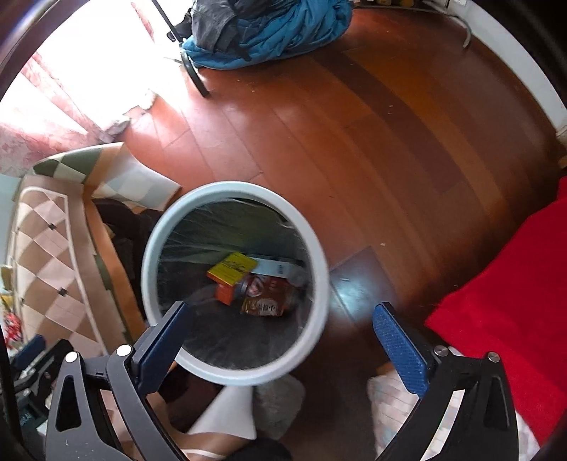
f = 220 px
Question: Give me the depth of pixel x=265, y=221. Use millimetres. Tell me briefly.
Answer: Estimated at 306 millimetres.

Question: Give me the depth of pixel x=410, y=278. Use millimetres. Tell me briefly.
Answer: Estimated at 436 millimetres.

Question: Give me the depth of pixel x=300, y=94. Use millimetres. Tell me briefly.
Answer: Estimated at 541 millimetres.

Question: Give me the depth of pixel x=282, y=427. Use millimetres. Tell me briefly.
Answer: Estimated at 377 millimetres.

Question: Give me the depth of pixel x=113, y=135. Use millimetres. Tell me briefly.
Answer: Estimated at 672 millimetres.

